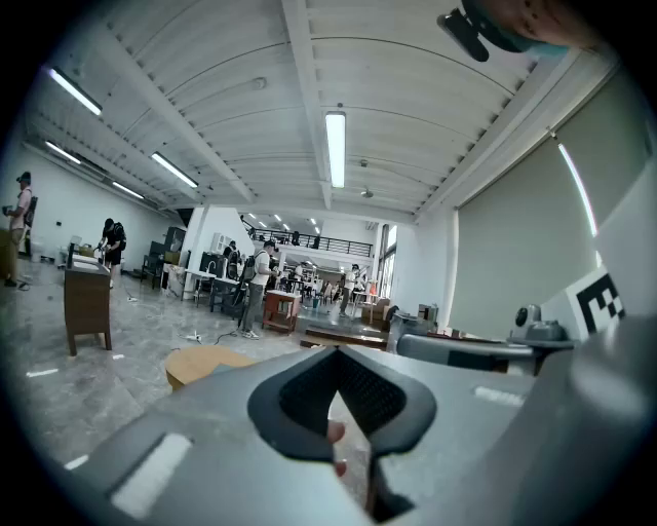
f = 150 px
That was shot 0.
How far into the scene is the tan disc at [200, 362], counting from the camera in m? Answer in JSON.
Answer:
{"result_m": 0.67}
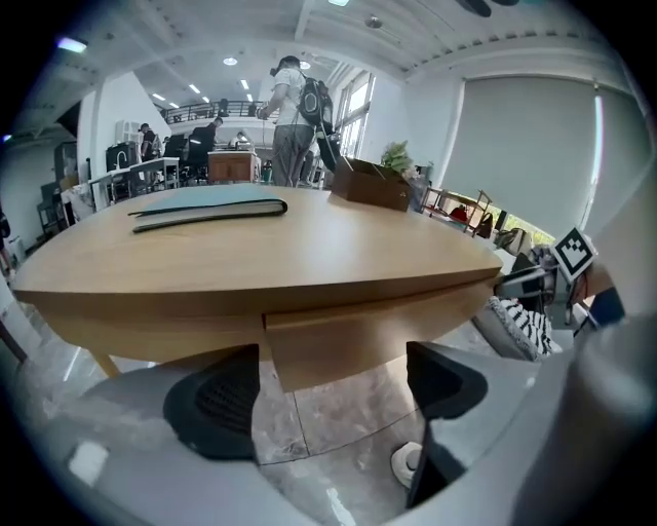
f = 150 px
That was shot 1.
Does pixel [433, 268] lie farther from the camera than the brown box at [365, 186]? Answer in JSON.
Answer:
{"result": false}
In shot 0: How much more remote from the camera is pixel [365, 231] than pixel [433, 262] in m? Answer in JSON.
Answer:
{"result_m": 2.94}
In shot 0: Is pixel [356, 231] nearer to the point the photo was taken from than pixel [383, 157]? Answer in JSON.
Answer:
{"result": false}
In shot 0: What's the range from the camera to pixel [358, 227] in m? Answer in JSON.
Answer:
{"result_m": 5.10}
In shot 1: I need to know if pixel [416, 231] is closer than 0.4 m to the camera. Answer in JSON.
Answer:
{"result": true}
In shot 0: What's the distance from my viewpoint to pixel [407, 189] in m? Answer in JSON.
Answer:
{"result_m": 2.23}
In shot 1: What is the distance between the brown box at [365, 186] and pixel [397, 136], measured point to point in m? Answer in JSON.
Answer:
{"result_m": 2.81}
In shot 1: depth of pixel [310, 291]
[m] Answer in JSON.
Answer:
{"result_m": 0.07}
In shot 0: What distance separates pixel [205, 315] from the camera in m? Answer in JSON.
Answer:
{"result_m": 2.45}
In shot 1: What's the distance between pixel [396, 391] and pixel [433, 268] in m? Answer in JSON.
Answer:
{"result_m": 0.49}
